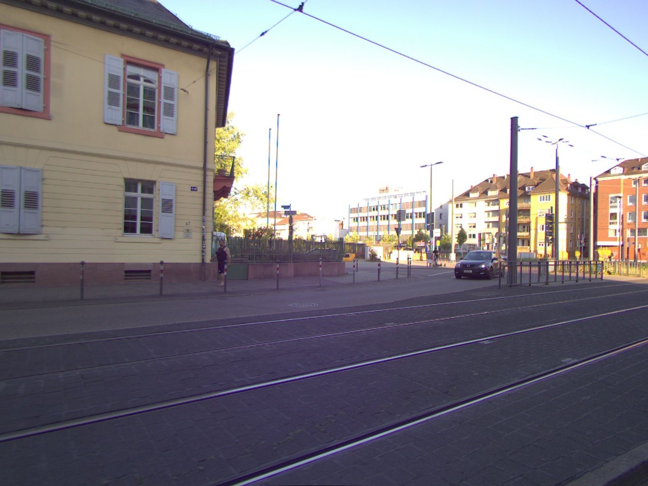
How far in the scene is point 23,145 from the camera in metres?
12.6

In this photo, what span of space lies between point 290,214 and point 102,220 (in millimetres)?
13266

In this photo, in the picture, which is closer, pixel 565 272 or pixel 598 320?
pixel 598 320

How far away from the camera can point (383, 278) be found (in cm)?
1846

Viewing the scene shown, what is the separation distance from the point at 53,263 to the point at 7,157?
342cm

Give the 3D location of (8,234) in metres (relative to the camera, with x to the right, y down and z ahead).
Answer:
(-9.90, -0.27, 12.38)

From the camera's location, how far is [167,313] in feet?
27.8

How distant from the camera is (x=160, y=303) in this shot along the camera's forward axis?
9.90m

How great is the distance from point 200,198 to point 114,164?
3199 millimetres

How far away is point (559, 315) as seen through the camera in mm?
8671

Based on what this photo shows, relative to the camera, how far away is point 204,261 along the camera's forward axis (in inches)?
618

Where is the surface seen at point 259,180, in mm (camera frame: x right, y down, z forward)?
(-10014, -9177, 61326)

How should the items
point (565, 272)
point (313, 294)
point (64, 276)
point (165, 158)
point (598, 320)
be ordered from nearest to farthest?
point (598, 320), point (313, 294), point (64, 276), point (165, 158), point (565, 272)

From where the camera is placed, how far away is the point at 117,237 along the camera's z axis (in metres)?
14.1

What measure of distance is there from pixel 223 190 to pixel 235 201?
129 ft

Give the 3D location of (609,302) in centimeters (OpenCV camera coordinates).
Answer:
(759, 153, 1070)

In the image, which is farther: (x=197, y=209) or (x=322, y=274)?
(x=322, y=274)

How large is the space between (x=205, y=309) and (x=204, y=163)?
819cm

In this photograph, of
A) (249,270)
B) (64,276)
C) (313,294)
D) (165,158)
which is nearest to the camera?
(313,294)

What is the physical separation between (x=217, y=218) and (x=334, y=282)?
46.1 meters

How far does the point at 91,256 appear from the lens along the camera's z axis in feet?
44.7

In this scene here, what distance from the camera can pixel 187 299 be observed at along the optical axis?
10968 mm

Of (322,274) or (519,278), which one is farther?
(322,274)
